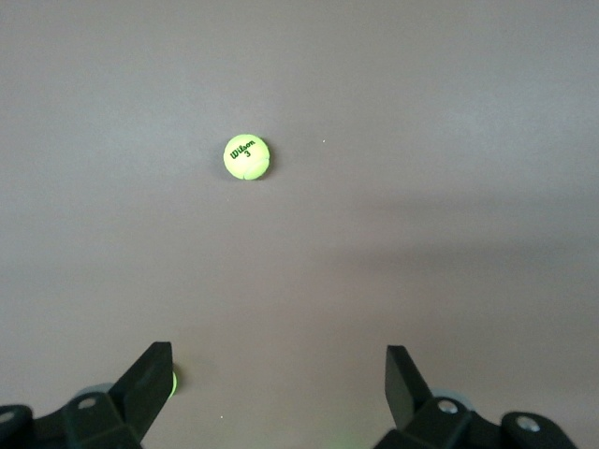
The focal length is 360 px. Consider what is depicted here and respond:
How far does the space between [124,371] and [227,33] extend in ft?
1.998

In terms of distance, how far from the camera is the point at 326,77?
564 mm

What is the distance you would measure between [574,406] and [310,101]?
0.723 m

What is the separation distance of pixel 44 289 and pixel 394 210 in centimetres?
61.9

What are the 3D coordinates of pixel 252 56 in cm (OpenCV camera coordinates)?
(-7.8, -26.7, 55.9)

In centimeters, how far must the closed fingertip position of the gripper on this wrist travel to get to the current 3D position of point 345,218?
45.3

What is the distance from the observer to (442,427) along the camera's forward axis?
0.096 meters

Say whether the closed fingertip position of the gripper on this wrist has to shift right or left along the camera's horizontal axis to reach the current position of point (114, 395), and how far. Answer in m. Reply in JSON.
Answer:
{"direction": "left", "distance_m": 0.051}

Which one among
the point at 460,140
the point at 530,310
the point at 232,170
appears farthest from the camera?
the point at 530,310

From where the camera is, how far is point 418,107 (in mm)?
571

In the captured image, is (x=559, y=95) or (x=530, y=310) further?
(x=530, y=310)

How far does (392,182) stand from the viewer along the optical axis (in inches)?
23.31

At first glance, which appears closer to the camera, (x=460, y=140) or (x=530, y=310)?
(x=460, y=140)

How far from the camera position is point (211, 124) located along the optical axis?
57.8 centimetres

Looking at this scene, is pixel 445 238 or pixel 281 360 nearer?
pixel 445 238

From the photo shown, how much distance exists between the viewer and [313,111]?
1.880 ft

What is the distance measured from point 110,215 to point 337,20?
481mm

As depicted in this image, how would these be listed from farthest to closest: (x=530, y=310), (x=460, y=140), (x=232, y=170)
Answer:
(x=530, y=310) > (x=460, y=140) > (x=232, y=170)

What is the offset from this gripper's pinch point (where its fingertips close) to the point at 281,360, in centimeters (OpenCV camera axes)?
(-2.8, 17.4, 48.4)

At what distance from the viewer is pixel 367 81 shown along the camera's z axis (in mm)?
565

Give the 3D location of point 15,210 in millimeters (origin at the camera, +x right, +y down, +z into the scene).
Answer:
(-482, -30, 604)

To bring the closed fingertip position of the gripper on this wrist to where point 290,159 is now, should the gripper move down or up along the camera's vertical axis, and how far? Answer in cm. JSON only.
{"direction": "up", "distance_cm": 17.4}

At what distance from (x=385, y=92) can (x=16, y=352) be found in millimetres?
785

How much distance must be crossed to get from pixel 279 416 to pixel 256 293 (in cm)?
24.4

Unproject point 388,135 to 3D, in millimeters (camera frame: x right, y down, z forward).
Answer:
(138, -149, 579)

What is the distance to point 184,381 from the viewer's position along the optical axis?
658 mm

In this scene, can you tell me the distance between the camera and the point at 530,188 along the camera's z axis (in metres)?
0.593
